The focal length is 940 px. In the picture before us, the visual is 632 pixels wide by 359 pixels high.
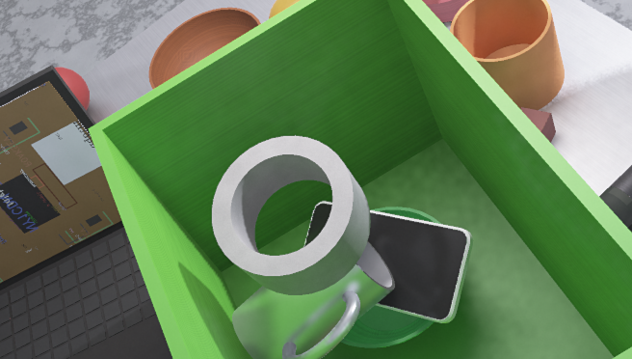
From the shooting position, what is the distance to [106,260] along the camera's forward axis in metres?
0.918

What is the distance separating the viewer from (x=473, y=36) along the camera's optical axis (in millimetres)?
883

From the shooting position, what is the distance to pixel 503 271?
0.769m

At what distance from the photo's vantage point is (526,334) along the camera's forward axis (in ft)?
2.396

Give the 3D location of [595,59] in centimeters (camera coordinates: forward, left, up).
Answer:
(86.8, -25.8, 11.0)

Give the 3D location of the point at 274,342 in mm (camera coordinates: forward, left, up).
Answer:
(700, 31, -121)

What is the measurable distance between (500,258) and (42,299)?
44.7 cm

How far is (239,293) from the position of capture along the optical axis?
85.0cm

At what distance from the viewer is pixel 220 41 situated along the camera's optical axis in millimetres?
1046

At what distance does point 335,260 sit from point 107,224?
0.361 metres

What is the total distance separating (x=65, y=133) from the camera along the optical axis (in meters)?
0.860

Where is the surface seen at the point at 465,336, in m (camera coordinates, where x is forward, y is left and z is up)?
(0.747, -0.119, -0.125)

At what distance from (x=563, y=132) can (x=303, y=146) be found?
0.922 ft

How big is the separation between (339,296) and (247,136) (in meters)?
0.167

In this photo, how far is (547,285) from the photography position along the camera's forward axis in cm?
74.9

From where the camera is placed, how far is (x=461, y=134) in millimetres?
766
